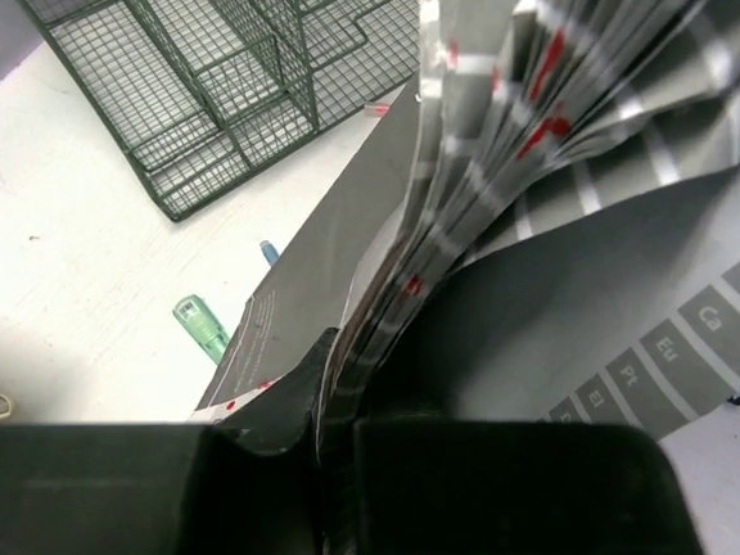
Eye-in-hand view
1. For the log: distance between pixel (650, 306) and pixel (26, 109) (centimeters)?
65.3
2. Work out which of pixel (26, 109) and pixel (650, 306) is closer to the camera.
pixel (650, 306)
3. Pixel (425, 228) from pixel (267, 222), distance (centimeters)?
44.4
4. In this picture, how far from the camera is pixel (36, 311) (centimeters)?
47.2
